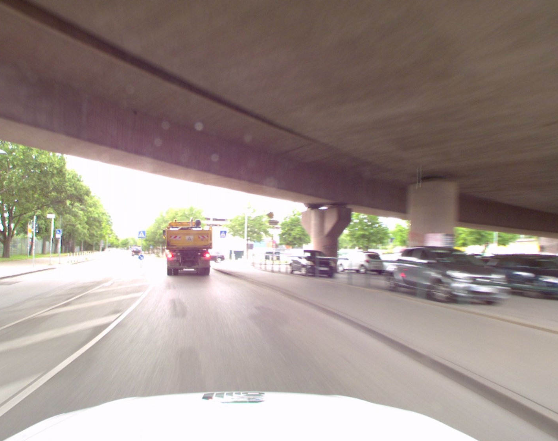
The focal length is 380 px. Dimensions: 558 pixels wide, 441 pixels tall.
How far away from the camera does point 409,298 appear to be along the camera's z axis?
1097 centimetres

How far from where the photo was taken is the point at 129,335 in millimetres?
6310

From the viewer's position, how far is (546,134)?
41.8 ft

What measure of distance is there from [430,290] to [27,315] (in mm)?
10603

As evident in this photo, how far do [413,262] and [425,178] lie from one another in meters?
8.59

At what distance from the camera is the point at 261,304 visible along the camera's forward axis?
1022cm

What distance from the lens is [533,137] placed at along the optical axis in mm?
13097

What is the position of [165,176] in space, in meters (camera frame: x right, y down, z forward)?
(-6.72, -2.50, 21.66)

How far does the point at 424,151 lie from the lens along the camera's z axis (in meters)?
15.3

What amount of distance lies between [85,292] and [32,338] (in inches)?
265

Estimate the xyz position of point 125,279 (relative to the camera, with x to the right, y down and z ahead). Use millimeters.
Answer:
(-7606, 2868, 17729)

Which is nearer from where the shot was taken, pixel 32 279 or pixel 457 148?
pixel 457 148

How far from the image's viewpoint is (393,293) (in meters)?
11.9

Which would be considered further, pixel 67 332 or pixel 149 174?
pixel 149 174

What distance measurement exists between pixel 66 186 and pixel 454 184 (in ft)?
105

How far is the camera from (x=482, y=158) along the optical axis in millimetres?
15843

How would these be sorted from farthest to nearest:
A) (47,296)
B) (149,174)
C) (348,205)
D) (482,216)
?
(482,216)
(348,205)
(149,174)
(47,296)

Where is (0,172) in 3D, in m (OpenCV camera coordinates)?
(-23.17, -3.95, 29.13)

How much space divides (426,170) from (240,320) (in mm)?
13517

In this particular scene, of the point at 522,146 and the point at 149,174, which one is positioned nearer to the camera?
the point at 522,146

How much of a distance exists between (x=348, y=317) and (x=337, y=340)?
1493mm

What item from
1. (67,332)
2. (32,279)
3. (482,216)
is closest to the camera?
(67,332)

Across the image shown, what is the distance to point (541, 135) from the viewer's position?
42.1ft
